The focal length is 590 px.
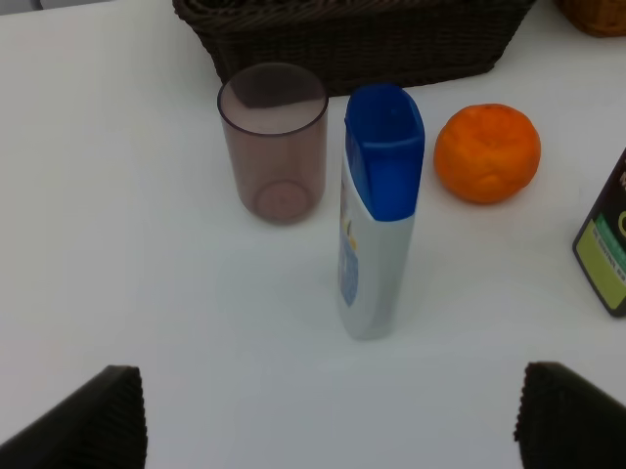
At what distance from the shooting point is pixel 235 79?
38.0 centimetres

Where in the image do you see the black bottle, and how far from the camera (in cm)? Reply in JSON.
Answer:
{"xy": [606, 254], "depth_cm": 37.9}

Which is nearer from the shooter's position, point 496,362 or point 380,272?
point 380,272

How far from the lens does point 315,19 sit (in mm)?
432

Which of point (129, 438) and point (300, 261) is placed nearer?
point (129, 438)

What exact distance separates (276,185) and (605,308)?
0.23 metres

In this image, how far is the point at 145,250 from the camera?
426mm

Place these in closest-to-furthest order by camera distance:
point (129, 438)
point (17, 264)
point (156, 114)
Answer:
point (129, 438)
point (17, 264)
point (156, 114)

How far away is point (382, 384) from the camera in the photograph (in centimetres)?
36.7

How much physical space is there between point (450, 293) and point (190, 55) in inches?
12.82

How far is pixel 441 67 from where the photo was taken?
0.52 metres

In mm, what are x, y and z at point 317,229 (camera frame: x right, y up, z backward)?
(3, 2, -436)

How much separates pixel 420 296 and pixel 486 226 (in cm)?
8.1

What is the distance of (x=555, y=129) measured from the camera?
49.5 cm

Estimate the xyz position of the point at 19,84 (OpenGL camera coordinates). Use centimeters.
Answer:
(-25.8, 13.0, -52.8)

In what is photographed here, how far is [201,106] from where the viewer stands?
512 mm

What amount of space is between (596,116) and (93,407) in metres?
0.51

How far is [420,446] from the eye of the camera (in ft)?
1.14
